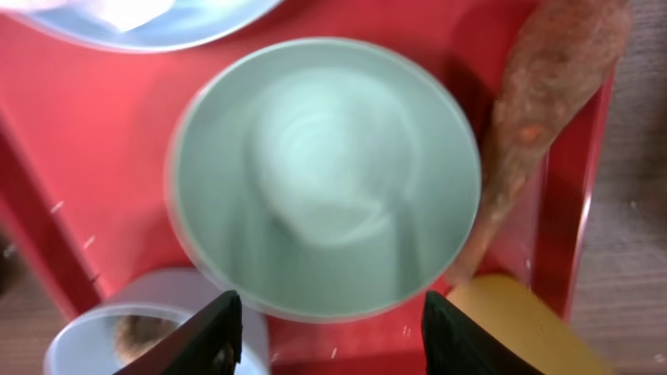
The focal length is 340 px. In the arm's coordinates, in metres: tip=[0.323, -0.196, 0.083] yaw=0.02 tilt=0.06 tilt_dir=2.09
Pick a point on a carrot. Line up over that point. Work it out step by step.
Carrot: at (573, 36)
Where the gripper would land: (337, 184)
Offset right in the picture: about 0.083 m
Offset up in the picture: about 0.072 m
Picture right, in the arm's axes = (cos(yaw), sin(yaw)) = (cos(0.02), sin(0.02)) = (1.000, 0.020)
Picture up, in the arm's axes = (-sin(yaw), cos(yaw)) = (-0.020, 1.000)
Move = offset right * picture right + offset up * picture up = 0.083 * (1.000, 0.020) + 0.072 * (-0.020, 1.000) = (0.082, 0.074) m
Target = tip + move = (0.323, -0.196) + (0.082, 0.074) = (0.405, -0.122) m
Distance to move = sqrt(0.082^2 + 0.074^2) = 0.110 m
Lined up before the move (within 0.02 m)? 0.110 >= 0.02, so no
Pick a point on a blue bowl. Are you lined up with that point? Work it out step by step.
Blue bowl: at (195, 22)
Where the gripper would land: (337, 184)
Offset right in the picture: about -0.061 m
Offset up in the picture: about 0.077 m
Picture right, in the arm's axes = (cos(yaw), sin(yaw)) = (cos(0.02), sin(0.02)) = (1.000, 0.020)
Picture up, in the arm's axes = (-sin(yaw), cos(yaw)) = (-0.020, 1.000)
Move = offset right * picture right + offset up * picture up = -0.061 * (1.000, 0.020) + 0.077 * (-0.020, 1.000) = (-0.063, 0.076) m
Target = tip + move = (0.323, -0.196) + (-0.063, 0.076) = (0.260, -0.120) m
Distance to move = sqrt((-0.063)^2 + 0.076^2) = 0.099 m
Lined up (within 0.02 m)? 0.099 >= 0.02, so no
